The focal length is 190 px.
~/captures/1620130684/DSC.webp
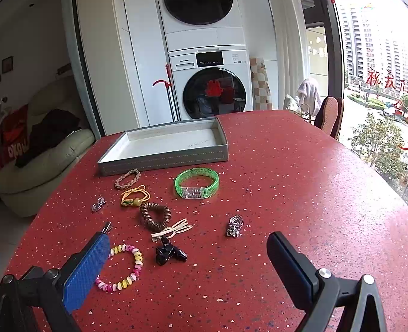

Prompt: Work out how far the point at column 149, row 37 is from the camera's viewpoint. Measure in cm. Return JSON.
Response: {"result_cm": 112.5}

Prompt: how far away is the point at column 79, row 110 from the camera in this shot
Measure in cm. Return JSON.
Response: {"result_cm": 127.2}

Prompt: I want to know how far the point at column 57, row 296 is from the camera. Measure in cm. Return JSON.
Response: {"result_cm": 4.0}

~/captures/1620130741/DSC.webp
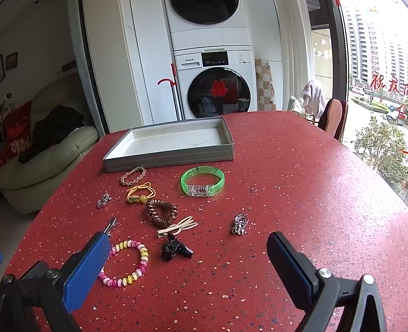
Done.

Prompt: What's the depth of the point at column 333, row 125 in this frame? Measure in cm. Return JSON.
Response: {"result_cm": 78.9}

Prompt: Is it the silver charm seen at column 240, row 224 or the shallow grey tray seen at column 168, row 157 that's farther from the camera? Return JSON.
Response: {"result": "shallow grey tray"}

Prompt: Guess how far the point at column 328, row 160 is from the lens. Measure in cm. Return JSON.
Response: {"result_cm": 34.5}

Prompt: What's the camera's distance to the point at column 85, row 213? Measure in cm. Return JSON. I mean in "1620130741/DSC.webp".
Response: {"result_cm": 27.9}

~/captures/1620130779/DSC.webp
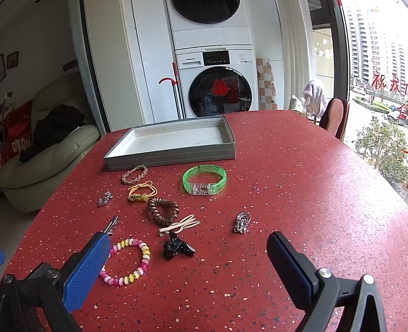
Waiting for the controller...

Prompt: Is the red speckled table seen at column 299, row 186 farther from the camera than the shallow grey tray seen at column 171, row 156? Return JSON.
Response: {"result": false}

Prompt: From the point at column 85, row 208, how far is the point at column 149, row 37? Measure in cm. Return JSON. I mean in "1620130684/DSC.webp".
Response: {"result_cm": 136.2}

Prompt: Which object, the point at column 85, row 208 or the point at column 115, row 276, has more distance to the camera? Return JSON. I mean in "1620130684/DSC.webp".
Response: {"result": "point at column 85, row 208"}

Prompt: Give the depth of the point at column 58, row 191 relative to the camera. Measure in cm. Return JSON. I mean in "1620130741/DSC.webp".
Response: {"result_cm": 35.4}

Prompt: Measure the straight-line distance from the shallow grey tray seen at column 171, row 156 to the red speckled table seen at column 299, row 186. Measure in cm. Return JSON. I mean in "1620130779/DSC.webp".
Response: {"result_cm": 24.9}

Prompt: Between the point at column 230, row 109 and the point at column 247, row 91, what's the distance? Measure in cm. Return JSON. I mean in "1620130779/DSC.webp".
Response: {"result_cm": 20.3}

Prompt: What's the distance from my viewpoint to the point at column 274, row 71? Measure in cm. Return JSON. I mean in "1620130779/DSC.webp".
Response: {"result_cm": 143.1}

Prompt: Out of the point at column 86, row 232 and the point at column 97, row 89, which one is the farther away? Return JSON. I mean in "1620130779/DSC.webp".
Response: {"result": "point at column 97, row 89"}

